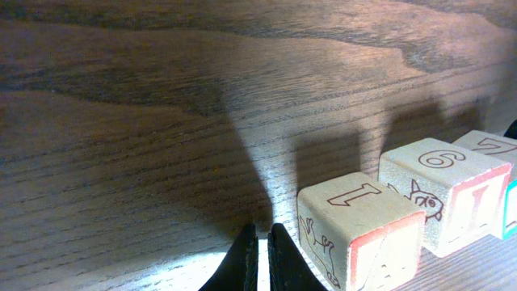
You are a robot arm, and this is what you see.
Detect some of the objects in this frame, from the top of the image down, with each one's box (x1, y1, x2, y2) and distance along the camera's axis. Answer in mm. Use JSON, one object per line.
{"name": "white number block", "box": [379, 138, 511, 257], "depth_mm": 84}
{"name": "white number block", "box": [297, 173, 426, 291], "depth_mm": 74}

